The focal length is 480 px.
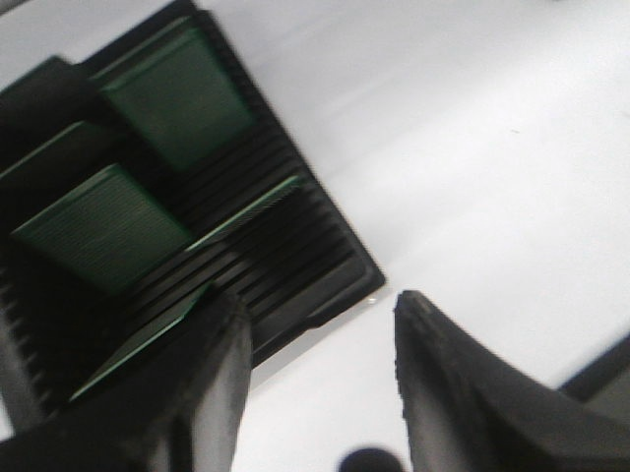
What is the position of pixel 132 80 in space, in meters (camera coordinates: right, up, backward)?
(-0.101, 0.074, -0.268)

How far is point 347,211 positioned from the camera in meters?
0.335

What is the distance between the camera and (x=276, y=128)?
1.066 feet

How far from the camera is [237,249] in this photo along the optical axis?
30.2cm

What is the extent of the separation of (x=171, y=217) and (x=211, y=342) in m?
0.211

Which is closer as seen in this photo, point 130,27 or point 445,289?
point 445,289

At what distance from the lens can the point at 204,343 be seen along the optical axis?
0.093 metres

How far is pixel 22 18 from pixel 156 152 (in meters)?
0.217

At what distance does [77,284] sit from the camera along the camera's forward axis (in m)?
0.295

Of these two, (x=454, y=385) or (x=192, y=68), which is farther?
(x=192, y=68)

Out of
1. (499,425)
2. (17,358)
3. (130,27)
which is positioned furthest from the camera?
(130,27)

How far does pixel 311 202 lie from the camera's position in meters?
0.302

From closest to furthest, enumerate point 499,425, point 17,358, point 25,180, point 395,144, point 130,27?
point 499,425 → point 17,358 → point 25,180 → point 395,144 → point 130,27

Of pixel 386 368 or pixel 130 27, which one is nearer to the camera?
pixel 386 368

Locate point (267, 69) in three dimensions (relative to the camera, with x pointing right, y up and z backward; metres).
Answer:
(-0.038, 0.113, -0.379)

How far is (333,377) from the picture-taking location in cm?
30.2

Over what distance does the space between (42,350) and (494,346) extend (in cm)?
24.9

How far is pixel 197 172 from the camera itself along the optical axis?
32.0 cm

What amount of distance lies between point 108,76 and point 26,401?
0.167 m

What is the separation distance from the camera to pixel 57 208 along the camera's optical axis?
9.86 inches

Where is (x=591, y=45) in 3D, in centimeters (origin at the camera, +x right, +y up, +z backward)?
(20.0, 12.2, -35.3)

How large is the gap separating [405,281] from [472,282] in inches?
1.66

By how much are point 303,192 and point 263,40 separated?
0.153 metres
